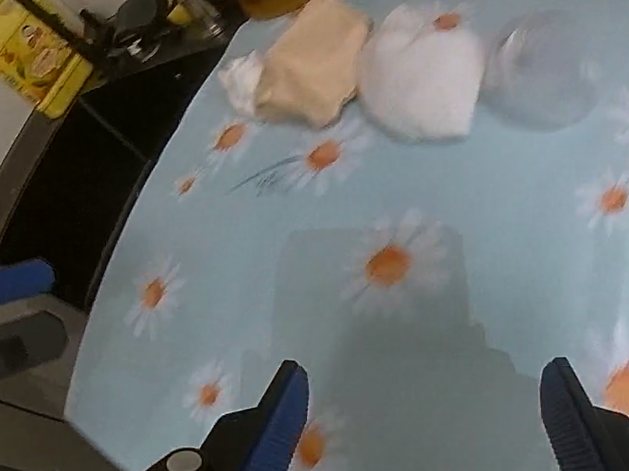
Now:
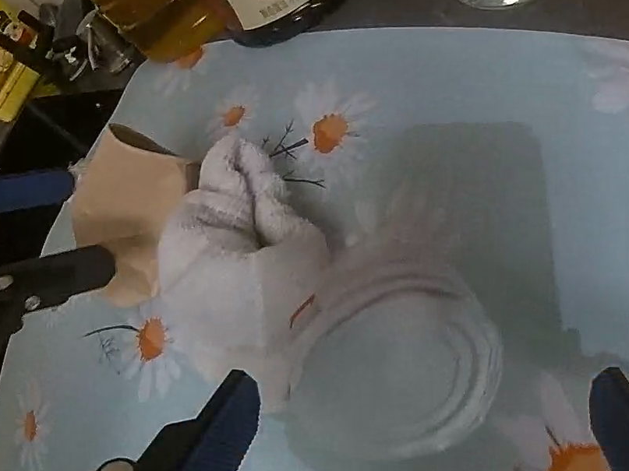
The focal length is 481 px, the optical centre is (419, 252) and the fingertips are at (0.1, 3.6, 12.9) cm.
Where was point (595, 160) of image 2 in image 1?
[613, 11]
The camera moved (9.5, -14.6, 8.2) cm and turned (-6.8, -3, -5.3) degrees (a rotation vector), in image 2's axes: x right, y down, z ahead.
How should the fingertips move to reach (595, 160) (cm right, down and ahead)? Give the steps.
Same point in image 1: (613, 11)
Lens distortion: too large to triangulate
Depth by eye ≈ 16.2 cm
Right of the camera ≈ 6.3 cm
Down from the camera ≈ -3.3 cm
From the fingertips = (right, down, depth) - fingertips = (6.3, -3.3, 16.2) - (0.1, 3.6, 12.9) = (6.2, -6.9, 3.3) cm
Would closing now pinch that exact spot? no
